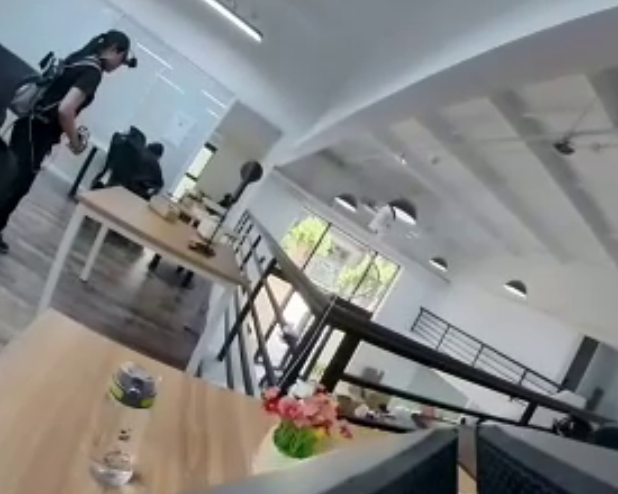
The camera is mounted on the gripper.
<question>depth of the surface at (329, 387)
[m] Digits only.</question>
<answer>1.319</answer>
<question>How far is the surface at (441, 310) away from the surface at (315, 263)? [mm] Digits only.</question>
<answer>2747</answer>
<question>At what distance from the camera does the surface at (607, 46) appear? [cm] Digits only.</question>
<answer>67.1</answer>
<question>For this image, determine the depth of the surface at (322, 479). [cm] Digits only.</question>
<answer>7.6</answer>
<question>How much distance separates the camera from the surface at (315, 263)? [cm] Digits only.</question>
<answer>668.2</answer>
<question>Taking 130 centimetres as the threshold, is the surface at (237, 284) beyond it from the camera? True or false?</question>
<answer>True</answer>
